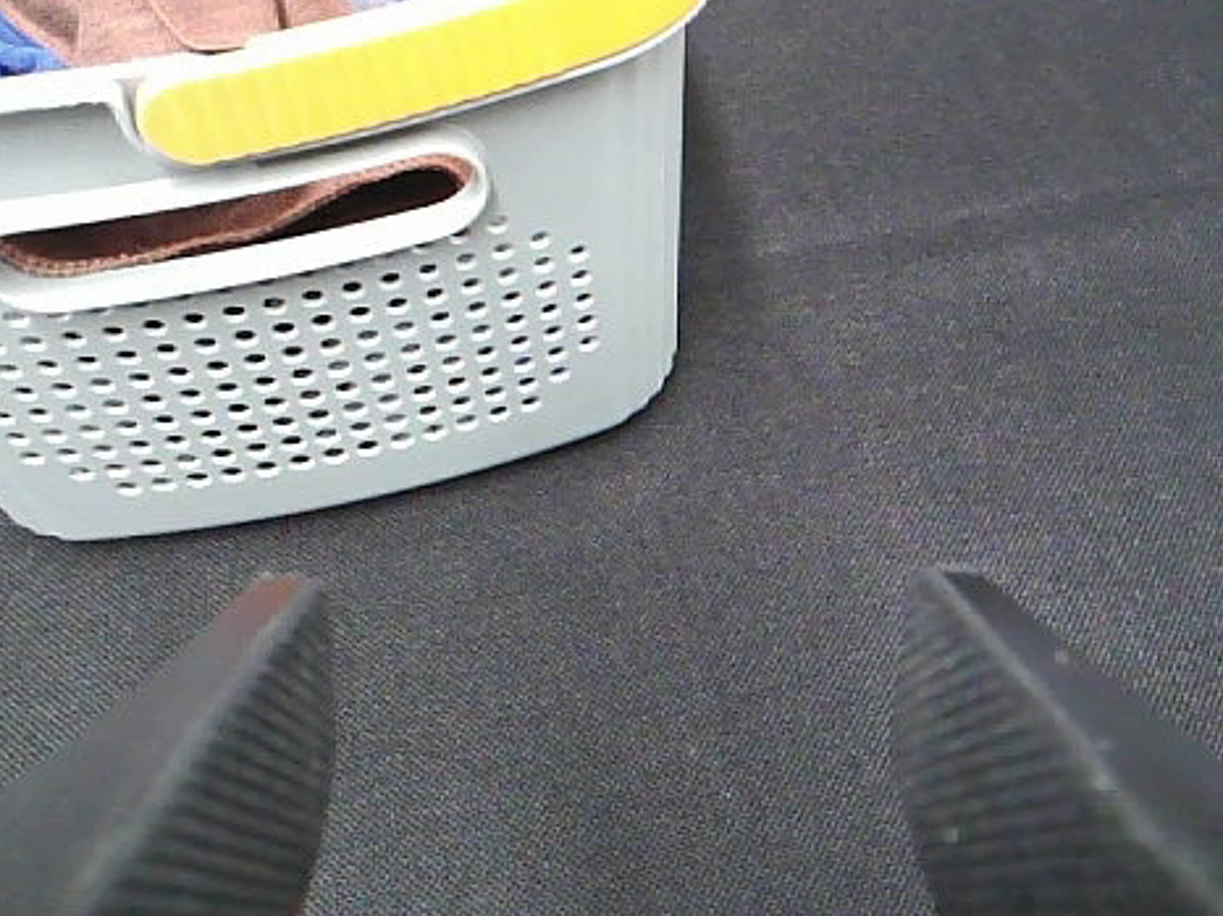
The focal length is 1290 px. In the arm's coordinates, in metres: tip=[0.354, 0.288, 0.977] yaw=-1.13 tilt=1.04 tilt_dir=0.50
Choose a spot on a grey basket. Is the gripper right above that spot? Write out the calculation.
Grey basket: pixel (300, 387)
Going straight down, the gripper lands: below the picture
Gap right in the picture ≈ -0.098 m
Gap up in the picture ≈ 0.162 m
Picture right, in the arm's axes = (cos(yaw), sin(yaw)) = (cos(-1.13), sin(-1.13)) = (0.427, -0.904)
Picture up, in the arm's axes = (-sin(yaw), cos(yaw)) = (0.904, 0.427)
Move = gap right * picture right + gap up * picture up = -0.098 * (0.427, -0.904) + 0.162 * (0.904, 0.427) = (0.105, 0.158) m
New position = tip + move = (0.354, 0.288) + (0.105, 0.158) = (0.459, 0.446) m
Length of the move = sqrt(0.105^2 + 0.158^2) = 0.190 m
Lined up (within 0.02 m)? 0.190 >= 0.02, so no
